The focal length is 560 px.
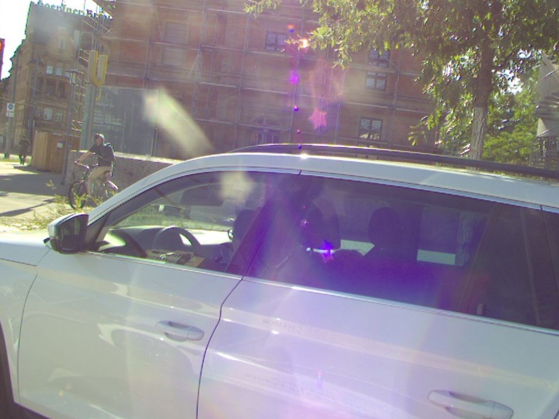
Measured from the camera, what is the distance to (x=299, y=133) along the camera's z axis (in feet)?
106

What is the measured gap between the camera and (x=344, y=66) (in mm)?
6270

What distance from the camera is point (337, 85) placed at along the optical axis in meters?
32.9

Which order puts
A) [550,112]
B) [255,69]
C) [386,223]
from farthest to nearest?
[255,69], [550,112], [386,223]

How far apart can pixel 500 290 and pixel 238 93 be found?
30662mm

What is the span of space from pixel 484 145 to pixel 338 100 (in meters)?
26.9

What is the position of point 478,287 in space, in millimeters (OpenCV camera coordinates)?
(1076, 407, 2985)

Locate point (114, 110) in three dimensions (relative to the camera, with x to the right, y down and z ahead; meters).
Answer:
(-7.24, -4.22, 24.71)

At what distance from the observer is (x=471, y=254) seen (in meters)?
1.74

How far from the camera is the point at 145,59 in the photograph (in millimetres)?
33441

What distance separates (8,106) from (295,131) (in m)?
22.0

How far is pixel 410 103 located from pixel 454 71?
1107 inches

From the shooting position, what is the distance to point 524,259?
5.39ft

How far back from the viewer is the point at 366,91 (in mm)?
32718

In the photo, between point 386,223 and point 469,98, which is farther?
point 469,98

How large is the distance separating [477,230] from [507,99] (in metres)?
3.87

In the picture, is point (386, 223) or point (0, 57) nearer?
point (386, 223)

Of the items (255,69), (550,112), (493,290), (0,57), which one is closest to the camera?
(493,290)

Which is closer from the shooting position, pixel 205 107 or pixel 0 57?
pixel 0 57

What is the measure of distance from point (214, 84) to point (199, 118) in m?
2.02

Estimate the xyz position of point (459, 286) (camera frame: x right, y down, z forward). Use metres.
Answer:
(1.00, 0.41, 3.05)

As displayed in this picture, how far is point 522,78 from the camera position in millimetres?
4701

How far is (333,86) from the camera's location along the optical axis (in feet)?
108
